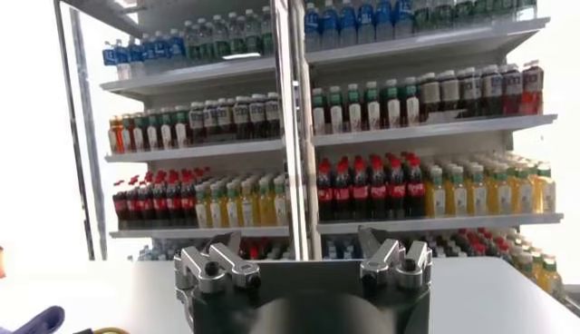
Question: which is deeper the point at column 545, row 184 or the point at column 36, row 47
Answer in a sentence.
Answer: Between the point at column 36, row 47 and the point at column 545, row 184, the one that lies farther from the camera is the point at column 36, row 47.

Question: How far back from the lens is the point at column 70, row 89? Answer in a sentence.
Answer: Looking through the camera, the point at column 70, row 89 is about 1.32 metres away.

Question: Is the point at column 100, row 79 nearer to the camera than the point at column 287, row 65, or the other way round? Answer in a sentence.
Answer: Between the point at column 287, row 65 and the point at column 100, row 79, the one that comes first in depth is the point at column 287, row 65.

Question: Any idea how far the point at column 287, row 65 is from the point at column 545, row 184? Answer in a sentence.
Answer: As the crow flies, the point at column 287, row 65 to the point at column 545, row 184 is 1.02 metres.

